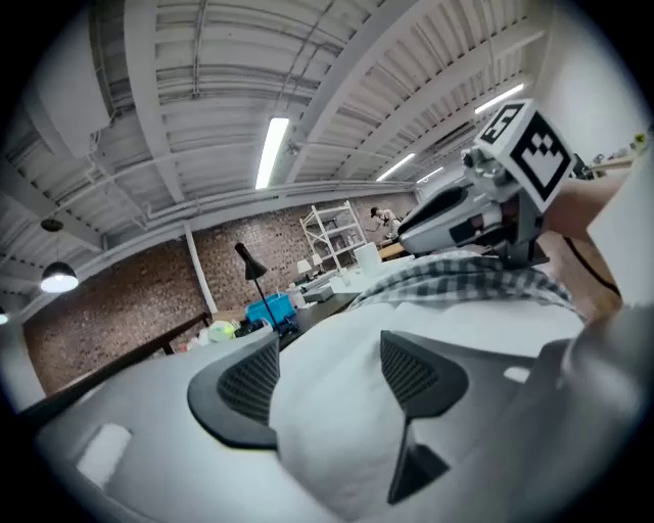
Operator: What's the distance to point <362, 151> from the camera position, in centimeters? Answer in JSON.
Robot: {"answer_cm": 263.4}
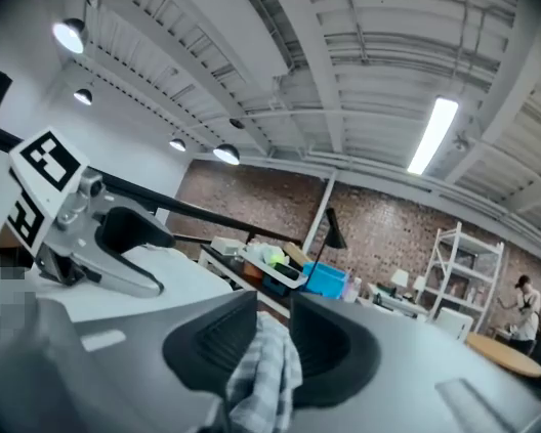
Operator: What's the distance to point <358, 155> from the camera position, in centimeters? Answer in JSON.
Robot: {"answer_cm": 263.1}
